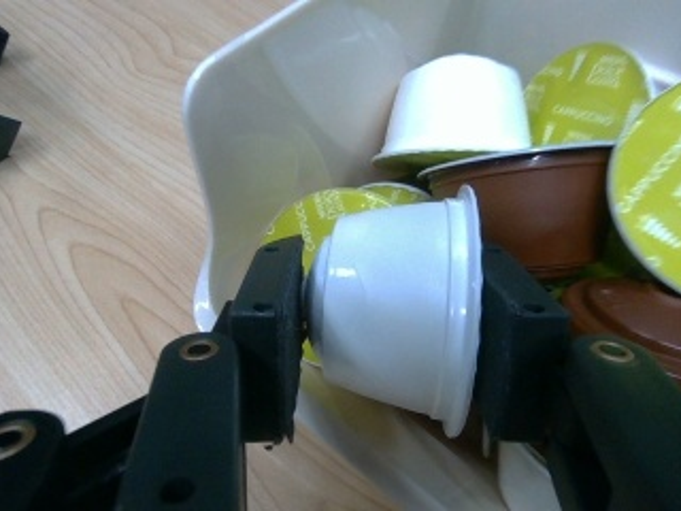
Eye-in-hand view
Where along the depth axis is the white coffee capsule at (403, 309), counting from the camera, in cm? Roughly is fine. Number only.
8
Need depth of the white tray at (254, 128) from the camera. [cm] Roughly is fine. Number only.
11
If I'm looking through this camera, how far away is pixel (211, 175), in cm? Roughly is fine. Number only.
11
Give me the depth of pixel (652, 284). [cm] Roughly is fine. Number only.
10
What distance separates the white coffee capsule at (403, 309) from the brown capsule at (530, 201), in cm? Roughly is fine. Number only.
5
Quick check: how far is pixel (303, 84) from pixel (652, 284), in cm? Roughly is fine. Number only.
9
From where this photo was taken, how far away is the brown capsule at (530, 201), in cm? Roughly is fine. Number only.
11
Calculate the distance from pixel (147, 231) to pixel (230, 75). [cm] Roughly is fine. Number only.
13
